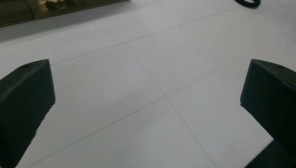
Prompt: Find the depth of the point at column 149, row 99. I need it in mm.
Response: Looks like 219 mm.

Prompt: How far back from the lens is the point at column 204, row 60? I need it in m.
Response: Roughly 0.276 m from the viewpoint.

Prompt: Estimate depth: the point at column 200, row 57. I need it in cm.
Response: Roughly 27.7 cm.

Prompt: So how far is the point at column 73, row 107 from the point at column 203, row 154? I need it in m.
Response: 0.144 m or so.

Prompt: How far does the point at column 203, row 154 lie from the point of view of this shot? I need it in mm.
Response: It's roughly 202 mm from the lens.

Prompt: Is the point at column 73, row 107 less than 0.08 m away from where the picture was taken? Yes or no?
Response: no

